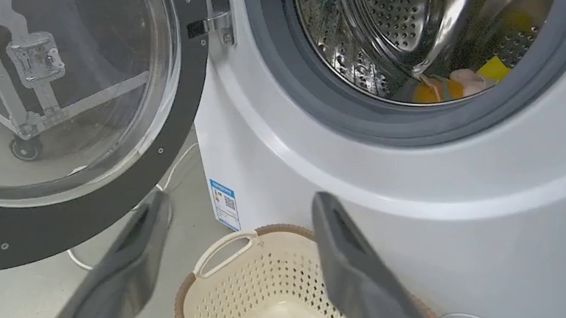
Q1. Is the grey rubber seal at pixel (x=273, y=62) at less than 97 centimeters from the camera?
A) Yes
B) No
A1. A)

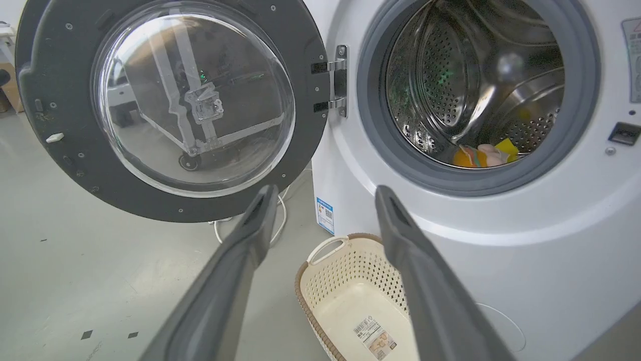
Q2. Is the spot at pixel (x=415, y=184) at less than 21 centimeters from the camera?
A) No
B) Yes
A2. A)

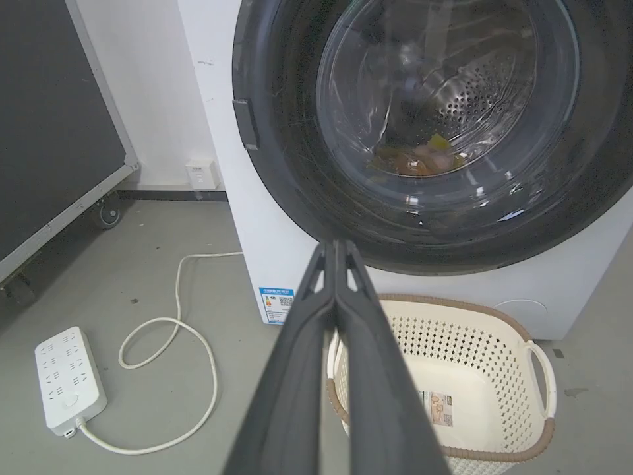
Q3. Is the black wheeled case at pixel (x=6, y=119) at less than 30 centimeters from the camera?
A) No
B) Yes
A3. A)

